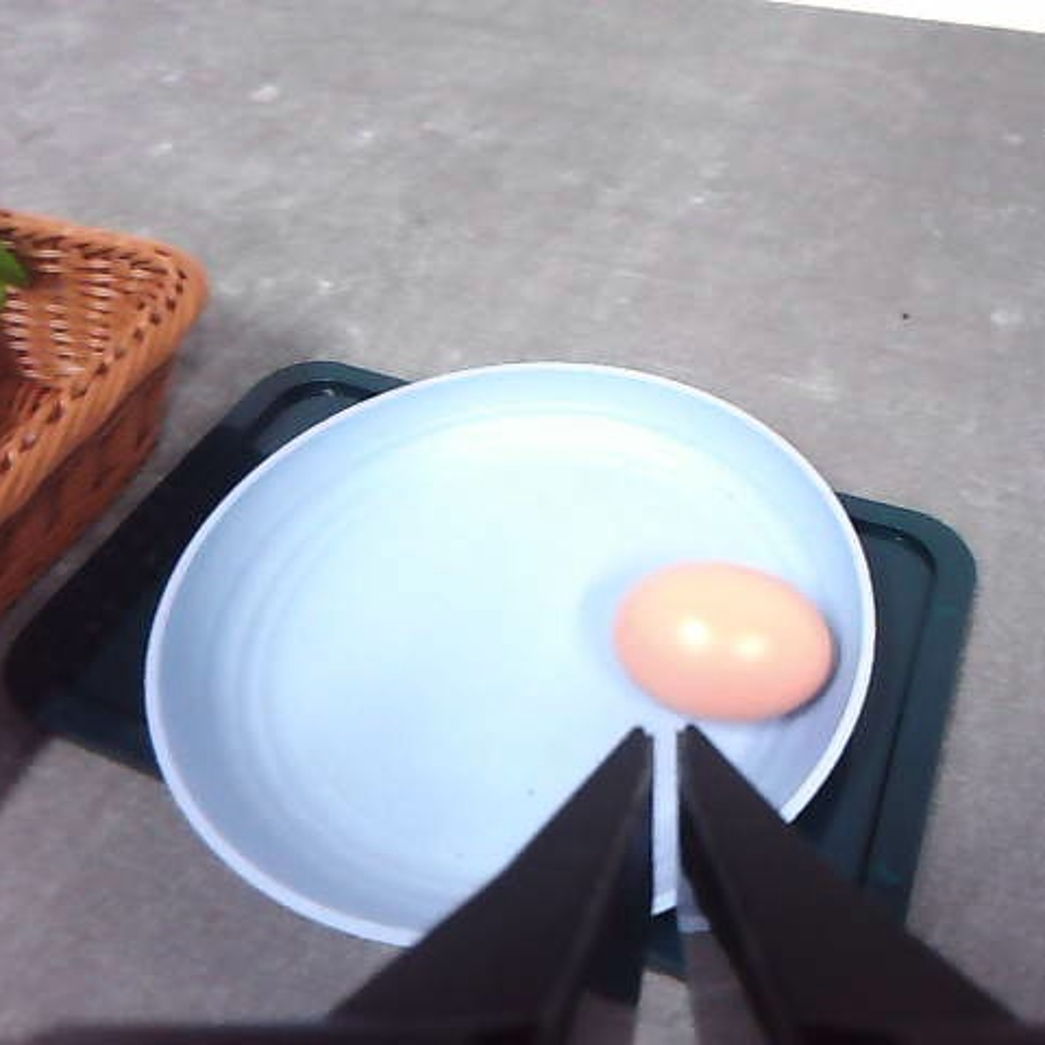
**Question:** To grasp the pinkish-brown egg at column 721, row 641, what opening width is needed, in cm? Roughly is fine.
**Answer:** Just about 4 cm.

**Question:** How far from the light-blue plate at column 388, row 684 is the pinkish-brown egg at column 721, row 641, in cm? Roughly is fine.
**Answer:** Roughly 10 cm.

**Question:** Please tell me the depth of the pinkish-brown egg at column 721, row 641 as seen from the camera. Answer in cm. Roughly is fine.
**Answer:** About 26 cm from the camera.

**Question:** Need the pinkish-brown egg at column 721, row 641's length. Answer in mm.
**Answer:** I make the pinkish-brown egg at column 721, row 641 about 61 mm.

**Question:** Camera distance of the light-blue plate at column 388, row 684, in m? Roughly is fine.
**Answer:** Depth: 0.29 m.

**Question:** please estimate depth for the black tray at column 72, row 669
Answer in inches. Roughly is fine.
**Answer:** The depth is 12 in.

